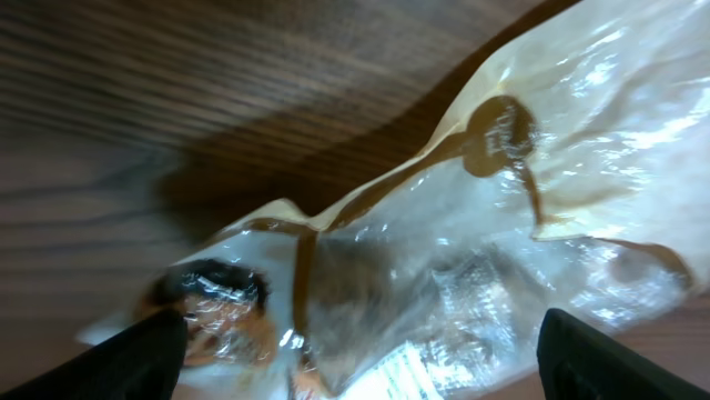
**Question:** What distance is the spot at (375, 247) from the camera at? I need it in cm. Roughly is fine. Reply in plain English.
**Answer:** The spot at (375, 247) lies at roughly 11 cm from the camera.

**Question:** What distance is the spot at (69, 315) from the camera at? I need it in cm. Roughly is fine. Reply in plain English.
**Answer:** The spot at (69, 315) lies at roughly 13 cm from the camera.

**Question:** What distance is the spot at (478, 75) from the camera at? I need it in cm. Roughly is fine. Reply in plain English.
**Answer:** The spot at (478, 75) lies at roughly 10 cm from the camera.

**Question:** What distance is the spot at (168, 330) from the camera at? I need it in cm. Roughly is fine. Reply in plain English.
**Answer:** The spot at (168, 330) lies at roughly 9 cm from the camera.

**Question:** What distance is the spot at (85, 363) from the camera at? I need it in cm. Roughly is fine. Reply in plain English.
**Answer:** The spot at (85, 363) lies at roughly 6 cm from the camera.

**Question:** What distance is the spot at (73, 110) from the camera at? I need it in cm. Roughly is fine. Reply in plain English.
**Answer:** The spot at (73, 110) lies at roughly 9 cm from the camera.

